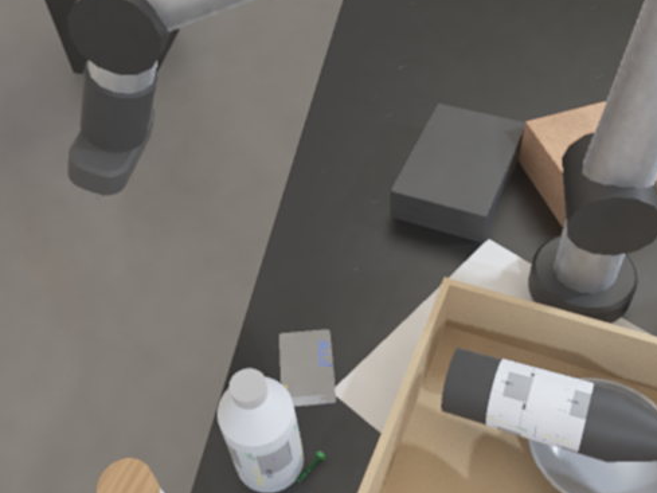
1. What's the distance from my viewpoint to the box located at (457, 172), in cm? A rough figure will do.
87 cm
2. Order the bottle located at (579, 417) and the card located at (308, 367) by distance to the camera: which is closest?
The bottle
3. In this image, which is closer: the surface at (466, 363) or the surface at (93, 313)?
The surface at (466, 363)
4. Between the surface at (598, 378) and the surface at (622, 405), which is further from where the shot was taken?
The surface at (598, 378)
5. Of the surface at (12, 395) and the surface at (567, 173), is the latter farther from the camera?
No
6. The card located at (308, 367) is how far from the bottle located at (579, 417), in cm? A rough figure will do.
27 cm
